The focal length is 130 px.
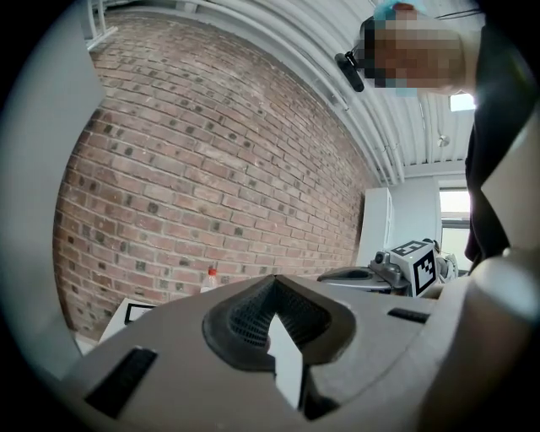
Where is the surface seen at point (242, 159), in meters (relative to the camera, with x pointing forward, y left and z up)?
(0.571, 0.137, 0.259)

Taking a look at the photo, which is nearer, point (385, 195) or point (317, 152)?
point (317, 152)

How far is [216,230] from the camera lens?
517mm

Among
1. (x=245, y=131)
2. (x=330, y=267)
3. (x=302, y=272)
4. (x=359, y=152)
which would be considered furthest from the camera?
(x=359, y=152)

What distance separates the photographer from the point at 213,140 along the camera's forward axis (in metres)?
0.489

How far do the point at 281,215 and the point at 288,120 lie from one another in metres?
0.632

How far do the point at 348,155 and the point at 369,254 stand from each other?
3.662ft

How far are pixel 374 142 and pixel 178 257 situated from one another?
2312 millimetres

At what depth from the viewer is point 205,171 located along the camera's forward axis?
482 millimetres

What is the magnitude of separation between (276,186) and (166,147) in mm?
545

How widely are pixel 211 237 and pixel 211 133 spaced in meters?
0.459

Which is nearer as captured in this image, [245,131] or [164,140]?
[164,140]

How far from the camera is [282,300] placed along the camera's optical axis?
9.3cm

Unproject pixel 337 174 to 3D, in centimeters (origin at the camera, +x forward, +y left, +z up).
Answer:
(105.2, -60.2, 36.4)

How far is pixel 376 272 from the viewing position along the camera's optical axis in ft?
0.550

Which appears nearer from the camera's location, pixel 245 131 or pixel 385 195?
pixel 245 131

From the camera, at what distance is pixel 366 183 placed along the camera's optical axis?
5.104ft

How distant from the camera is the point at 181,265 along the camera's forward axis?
1.431ft

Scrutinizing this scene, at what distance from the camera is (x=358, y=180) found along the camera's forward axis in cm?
135.0

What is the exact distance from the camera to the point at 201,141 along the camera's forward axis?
1.514 ft

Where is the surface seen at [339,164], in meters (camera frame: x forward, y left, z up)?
(1.076, -0.644, 0.476)

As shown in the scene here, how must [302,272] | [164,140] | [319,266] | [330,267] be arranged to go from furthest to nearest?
[330,267] > [319,266] > [302,272] > [164,140]

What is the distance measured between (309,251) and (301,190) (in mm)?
419
